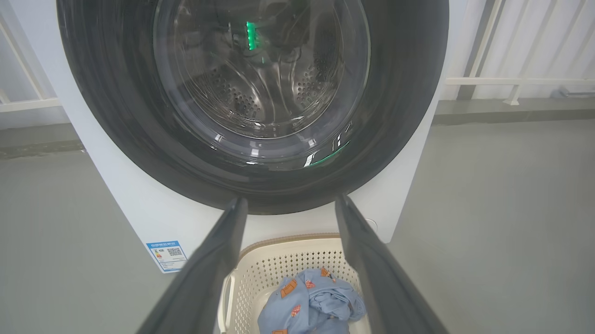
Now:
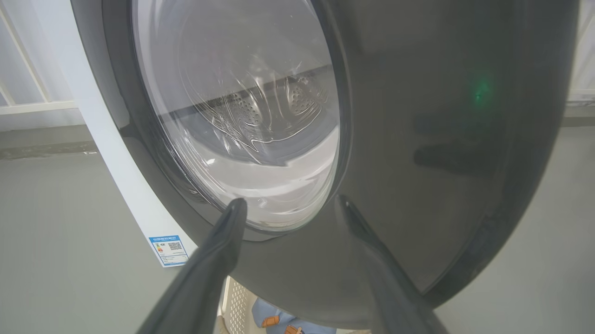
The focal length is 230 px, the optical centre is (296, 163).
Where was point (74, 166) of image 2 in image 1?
[71, 165]
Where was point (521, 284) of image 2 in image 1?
[542, 288]
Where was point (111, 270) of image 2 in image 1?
[108, 276]
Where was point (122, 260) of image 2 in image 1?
[120, 264]
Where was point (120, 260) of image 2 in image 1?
[118, 265]
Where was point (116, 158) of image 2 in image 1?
[106, 160]
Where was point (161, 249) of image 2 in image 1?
[160, 255]
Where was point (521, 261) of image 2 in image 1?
[541, 263]
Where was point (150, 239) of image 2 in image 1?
[148, 245]
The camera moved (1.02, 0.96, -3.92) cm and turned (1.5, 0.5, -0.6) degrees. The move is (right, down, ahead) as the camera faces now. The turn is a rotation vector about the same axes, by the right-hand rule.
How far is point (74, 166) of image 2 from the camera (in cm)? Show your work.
Same point in image 1: (71, 165)
Lens distortion: too large to triangulate
Depth by eye ≈ 95.1 cm
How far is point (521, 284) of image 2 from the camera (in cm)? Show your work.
Same point in image 1: (542, 288)
Lens distortion: too large to triangulate
Depth by eye ≈ 51.5 cm
